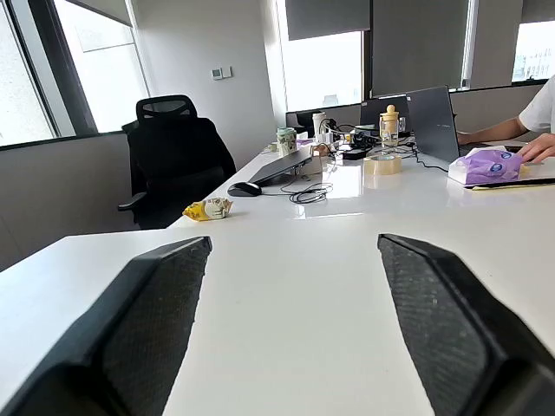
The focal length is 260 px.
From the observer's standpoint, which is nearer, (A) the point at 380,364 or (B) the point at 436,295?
(B) the point at 436,295

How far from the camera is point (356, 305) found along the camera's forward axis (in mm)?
299

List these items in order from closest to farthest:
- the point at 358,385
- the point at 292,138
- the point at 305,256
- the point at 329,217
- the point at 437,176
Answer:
1. the point at 358,385
2. the point at 305,256
3. the point at 329,217
4. the point at 437,176
5. the point at 292,138

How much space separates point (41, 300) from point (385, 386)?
1.504 feet

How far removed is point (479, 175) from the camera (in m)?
0.597

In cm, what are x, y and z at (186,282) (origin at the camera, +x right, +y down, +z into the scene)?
(-3.0, 1.8, 7.9)

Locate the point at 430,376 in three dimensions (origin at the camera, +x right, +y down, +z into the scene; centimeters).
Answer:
(3.5, 3.7, 6.4)

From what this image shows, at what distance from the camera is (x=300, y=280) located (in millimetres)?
354

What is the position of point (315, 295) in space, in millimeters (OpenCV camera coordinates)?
(36, 87, 323)

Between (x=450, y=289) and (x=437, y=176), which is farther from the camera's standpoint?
(x=437, y=176)

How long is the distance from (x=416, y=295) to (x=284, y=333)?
0.735 ft

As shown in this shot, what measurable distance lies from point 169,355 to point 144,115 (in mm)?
1612

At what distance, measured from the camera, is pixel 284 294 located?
33.0 centimetres

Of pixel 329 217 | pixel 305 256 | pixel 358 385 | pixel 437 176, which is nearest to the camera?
pixel 358 385

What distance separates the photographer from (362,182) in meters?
0.747

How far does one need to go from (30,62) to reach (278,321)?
190.3 centimetres

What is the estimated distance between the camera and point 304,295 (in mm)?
326

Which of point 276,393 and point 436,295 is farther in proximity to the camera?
point 276,393

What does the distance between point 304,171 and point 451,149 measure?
432 mm

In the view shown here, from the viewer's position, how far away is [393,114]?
111.8 centimetres

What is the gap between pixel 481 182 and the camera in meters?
0.601

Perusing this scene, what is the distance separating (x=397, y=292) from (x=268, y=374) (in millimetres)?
192

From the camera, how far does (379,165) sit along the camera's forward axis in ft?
2.552
